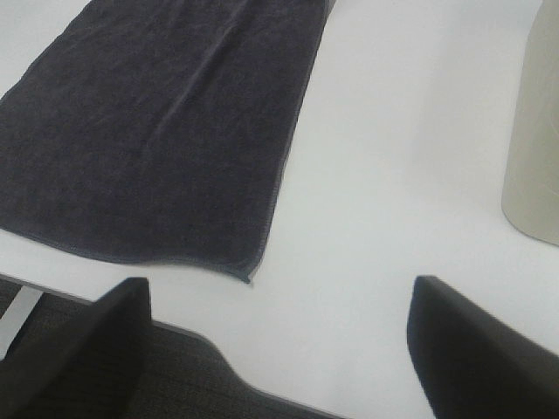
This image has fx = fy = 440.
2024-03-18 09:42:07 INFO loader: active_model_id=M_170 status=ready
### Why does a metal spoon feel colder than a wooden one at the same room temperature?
Metal conducts heat away from your hand faster than wood does.

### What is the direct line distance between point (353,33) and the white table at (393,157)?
197 mm

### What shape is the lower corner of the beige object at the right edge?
Its lower corner is rounded.

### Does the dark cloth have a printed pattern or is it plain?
Plain, no print

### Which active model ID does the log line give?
The active model ID is M_170.

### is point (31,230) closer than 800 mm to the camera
yes

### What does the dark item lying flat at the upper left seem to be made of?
It seems to be made of a soft fabric.

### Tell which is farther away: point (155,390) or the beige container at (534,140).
point (155,390)

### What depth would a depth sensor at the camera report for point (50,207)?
403 mm

